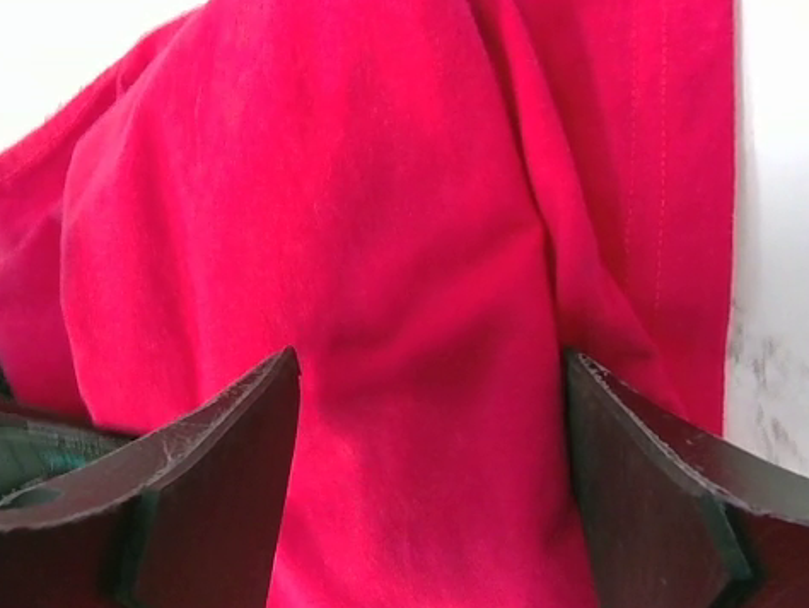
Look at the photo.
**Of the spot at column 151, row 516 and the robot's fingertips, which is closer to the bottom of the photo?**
The spot at column 151, row 516

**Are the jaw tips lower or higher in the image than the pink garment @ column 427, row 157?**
Lower

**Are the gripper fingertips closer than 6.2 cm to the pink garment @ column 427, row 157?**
Yes

